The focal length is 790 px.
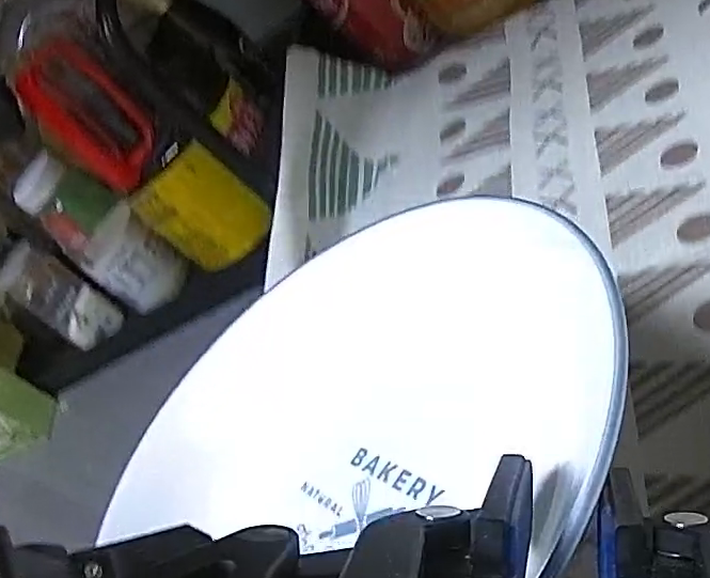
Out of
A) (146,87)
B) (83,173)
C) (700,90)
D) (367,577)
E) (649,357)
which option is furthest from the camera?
(83,173)

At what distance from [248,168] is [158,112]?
63 millimetres

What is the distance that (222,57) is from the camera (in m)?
0.486

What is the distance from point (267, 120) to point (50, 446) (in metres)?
0.316

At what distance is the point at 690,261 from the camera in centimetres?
29.1

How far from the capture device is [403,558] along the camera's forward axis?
88 mm

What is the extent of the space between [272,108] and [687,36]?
0.804ft

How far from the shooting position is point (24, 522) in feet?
1.860

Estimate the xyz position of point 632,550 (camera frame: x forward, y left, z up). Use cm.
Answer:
(9.5, -3.5, -3.4)

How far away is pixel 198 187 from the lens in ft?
1.450

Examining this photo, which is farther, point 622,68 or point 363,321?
point 622,68

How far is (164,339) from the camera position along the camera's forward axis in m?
0.548

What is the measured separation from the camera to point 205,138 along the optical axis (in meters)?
0.405

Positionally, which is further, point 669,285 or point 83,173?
point 83,173

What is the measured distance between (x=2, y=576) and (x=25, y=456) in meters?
0.503

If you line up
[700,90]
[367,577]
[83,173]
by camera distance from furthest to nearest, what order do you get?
[83,173], [700,90], [367,577]

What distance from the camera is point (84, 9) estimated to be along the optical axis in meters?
0.403

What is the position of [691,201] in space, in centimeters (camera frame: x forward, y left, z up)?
(30.7, -13.7, 3.7)

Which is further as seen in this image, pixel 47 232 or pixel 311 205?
pixel 47 232

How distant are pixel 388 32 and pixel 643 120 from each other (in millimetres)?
212

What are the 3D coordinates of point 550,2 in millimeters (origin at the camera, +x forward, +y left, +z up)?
(450, -111, 173)

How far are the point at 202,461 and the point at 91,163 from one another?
0.851 feet

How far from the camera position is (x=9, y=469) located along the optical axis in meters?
0.629
